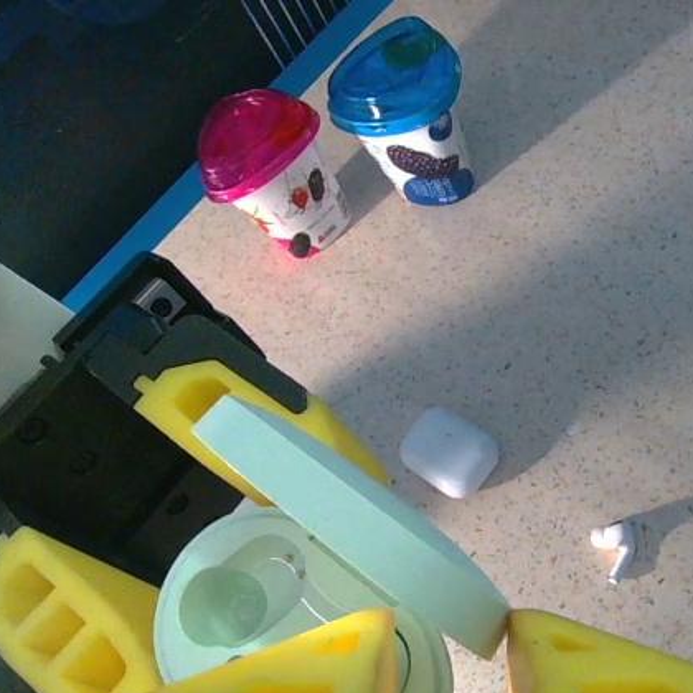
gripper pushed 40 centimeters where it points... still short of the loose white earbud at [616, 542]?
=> Nope
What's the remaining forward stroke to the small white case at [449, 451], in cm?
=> The small white case at [449, 451] lies ahead of the gripper tips, along the gripper axis, by 26.6 centimeters.
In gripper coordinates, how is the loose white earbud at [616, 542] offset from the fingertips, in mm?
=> Using the gripper's own axes, the move from the fingertips to the loose white earbud at [616, 542] is 89 millimeters to the right, 143 millimeters down and 204 millimeters forward.
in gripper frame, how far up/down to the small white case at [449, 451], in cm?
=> The up/down offset of the small white case at [449, 451] from the tool axis, in the tool frame, is 12.5 centimeters down.
